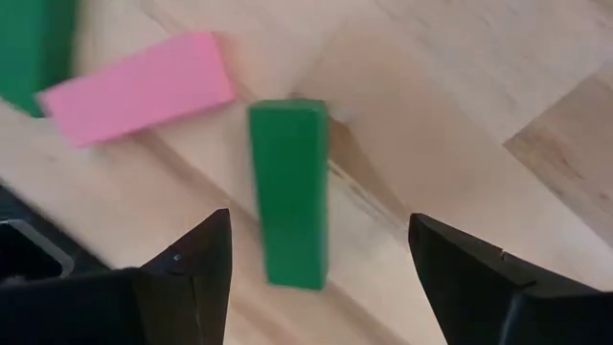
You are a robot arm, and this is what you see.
The actual distance between the green block at column 289, row 192 and the point at column 582, row 236 is close to 10.3 cm.
Straight-line distance, the pink block at column 139, row 86 to the point at column 128, row 75: 0.5 cm.
Looking through the camera, the point at column 337, row 63 is about 10.4 cm away.
Relative to the camera, the green block at column 289, row 192 sits at a depth of 11.2 cm.
The point at column 495, row 324 sits 6.4 cm from the camera.
